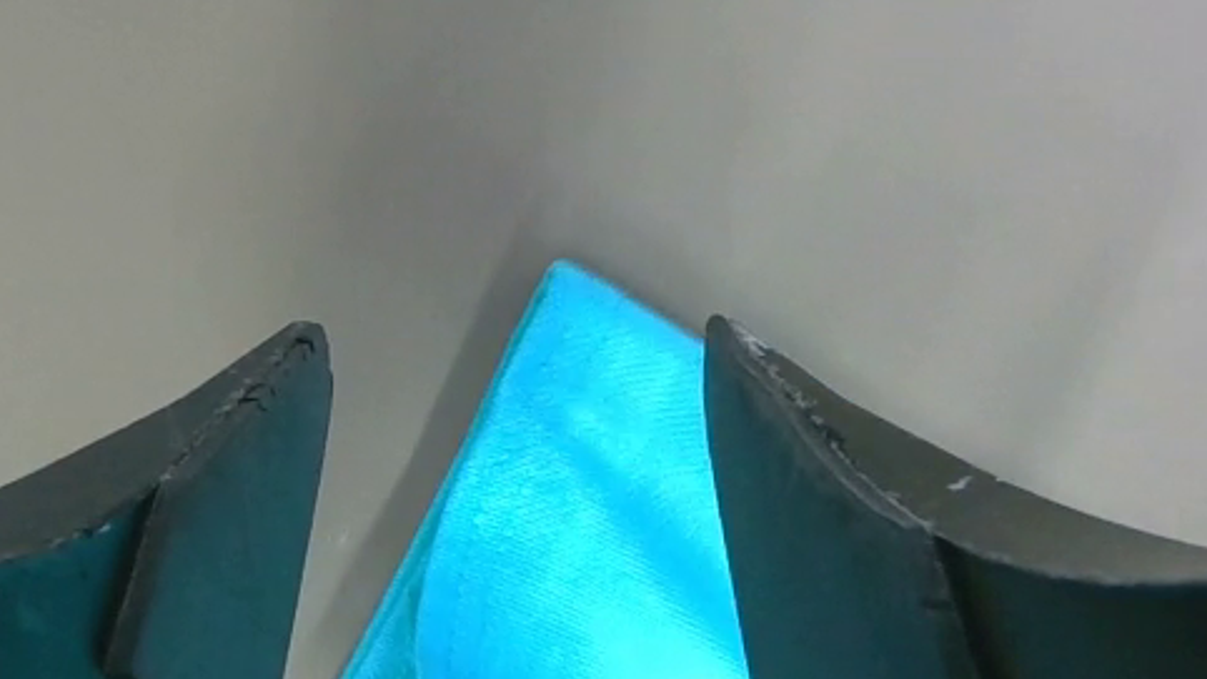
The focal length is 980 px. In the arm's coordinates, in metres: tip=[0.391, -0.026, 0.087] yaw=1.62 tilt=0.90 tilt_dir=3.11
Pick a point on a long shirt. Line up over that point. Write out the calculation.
Long shirt: at (594, 620)
Where the gripper would land: (484, 313)
Gap right in the image ~ 0.023 m
Gap up in the image ~ -0.065 m
Image right, in the arm's axes = (cos(yaw), sin(yaw)) = (cos(1.62), sin(1.62)) = (-0.049, 0.999)
Image up, in the arm's axes = (-sin(yaw), cos(yaw)) = (-0.999, -0.049)
Move = gap right * image right + gap up * image up = 0.023 * (-0.049, 0.999) + (-0.065) * (-0.999, -0.049) = (0.064, 0.026) m
Goal = tip + move = (0.391, -0.026) + (0.064, 0.026) = (0.455, 0.000) m
Distance to move = sqrt(0.064**2 + 0.026**2) = 0.069 m
Lined up before moving (within 0.02 m)? 0.069 >= 0.02, so no
